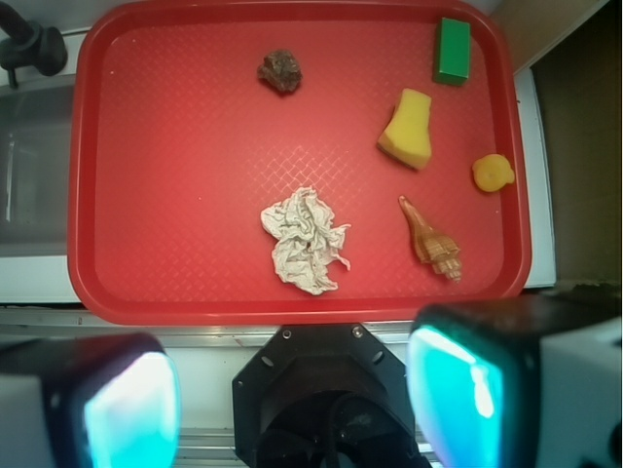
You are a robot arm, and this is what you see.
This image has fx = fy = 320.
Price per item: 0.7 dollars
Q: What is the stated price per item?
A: 0.7 dollars
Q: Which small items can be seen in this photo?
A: rock, green block, yellow sponge piece, yellow cap, shell, crumpled cloth or paper
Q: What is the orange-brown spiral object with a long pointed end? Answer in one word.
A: shell
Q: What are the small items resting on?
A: a red tray
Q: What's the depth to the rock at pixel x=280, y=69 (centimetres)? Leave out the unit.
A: 28.9
